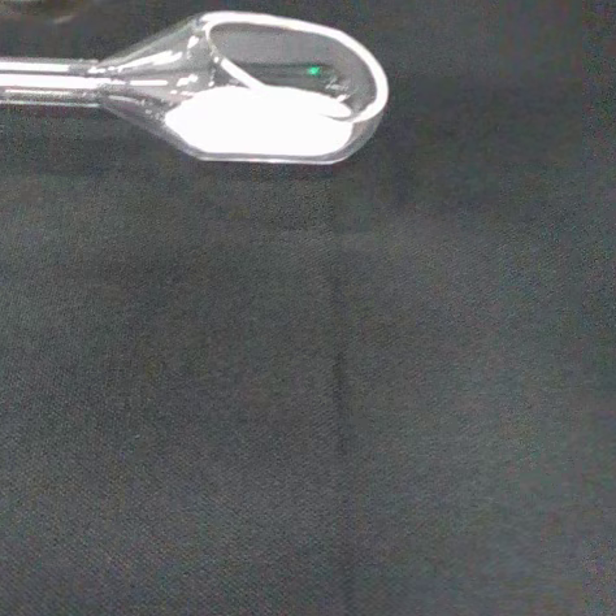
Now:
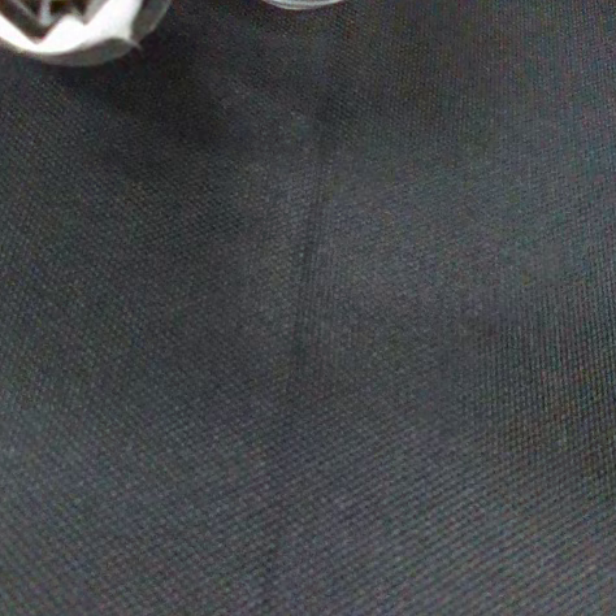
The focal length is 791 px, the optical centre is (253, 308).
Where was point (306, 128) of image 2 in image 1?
[323, 296]
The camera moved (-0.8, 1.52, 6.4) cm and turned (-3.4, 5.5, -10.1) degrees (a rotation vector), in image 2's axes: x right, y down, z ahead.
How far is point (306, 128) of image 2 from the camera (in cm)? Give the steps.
Match in image 1: (323, 296)
Lens distortion: small
Corrected for the turn = (323, 296) rotated by (3.4, -5.5, 10.1) degrees = (252, 255)
Shift in y = 255 - 128 = 127 px
Pixels from centre = 255 - 308 = -53 px
Depth = (focal length · move down - pixels from centre · move ahead) / shift = (791 · 1.52 - (-53) · 6.4) / 127 = (1202.32 - (-339.2)) / 127 = 1541.52 / 127 = 12.1 cm
